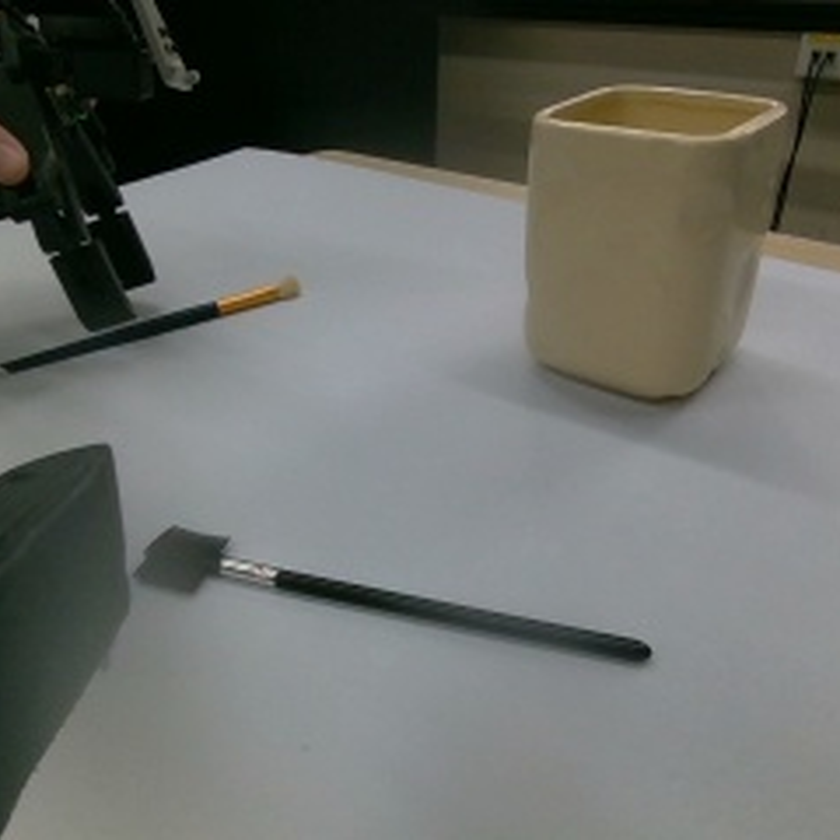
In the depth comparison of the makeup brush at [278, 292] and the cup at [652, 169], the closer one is the cup.
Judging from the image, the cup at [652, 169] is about 5 inches long.
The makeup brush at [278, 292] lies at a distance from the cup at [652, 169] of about 9 inches.
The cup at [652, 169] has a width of 4 inches.
